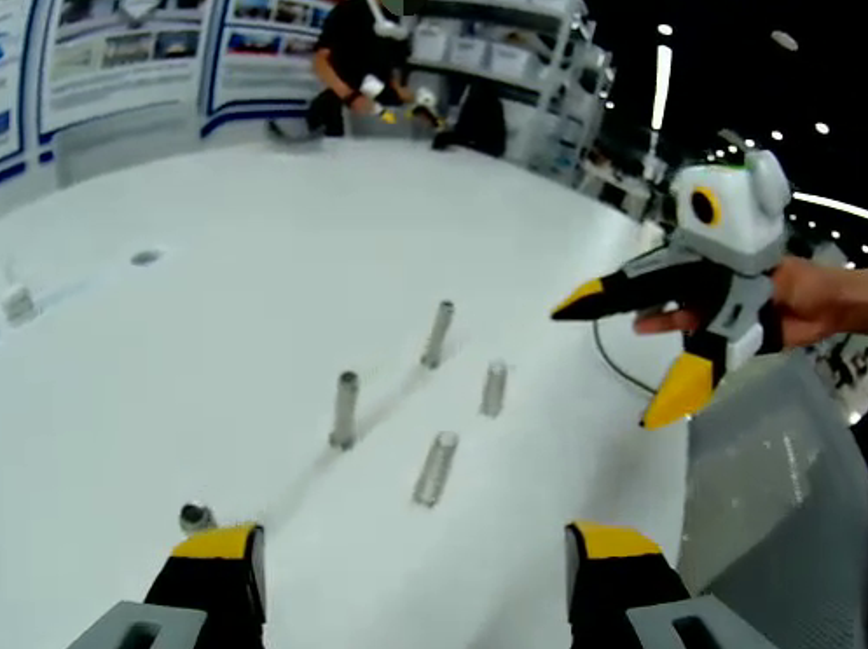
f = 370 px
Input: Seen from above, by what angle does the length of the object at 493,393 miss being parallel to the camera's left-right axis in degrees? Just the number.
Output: 79
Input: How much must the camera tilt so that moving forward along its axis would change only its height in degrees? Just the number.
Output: 57
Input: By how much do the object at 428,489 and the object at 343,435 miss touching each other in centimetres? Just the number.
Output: 4.6
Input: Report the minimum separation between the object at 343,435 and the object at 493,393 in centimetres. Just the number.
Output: 10.2
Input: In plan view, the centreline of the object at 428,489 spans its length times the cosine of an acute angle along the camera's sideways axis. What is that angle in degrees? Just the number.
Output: 74
